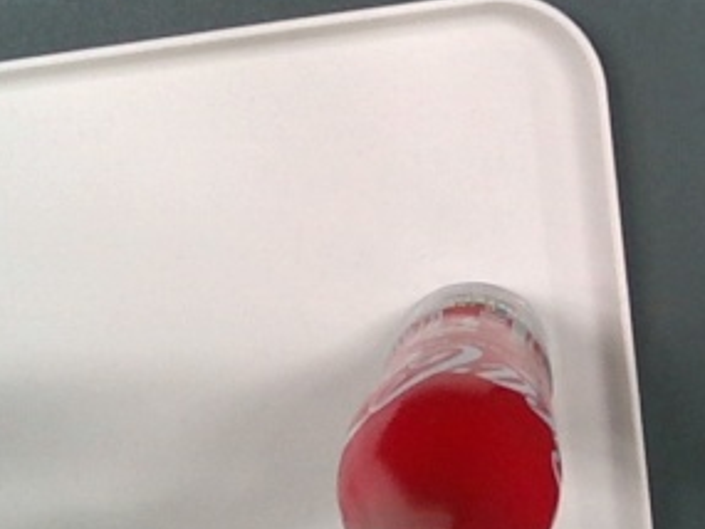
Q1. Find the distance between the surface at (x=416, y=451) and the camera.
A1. About 19.8 cm.

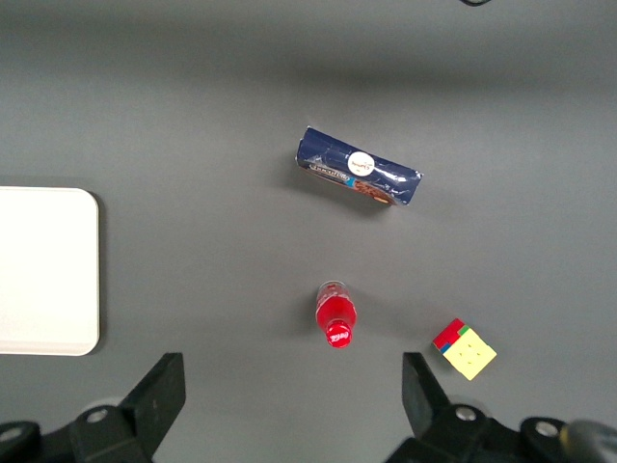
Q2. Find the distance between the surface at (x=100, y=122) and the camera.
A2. About 57.9 cm.

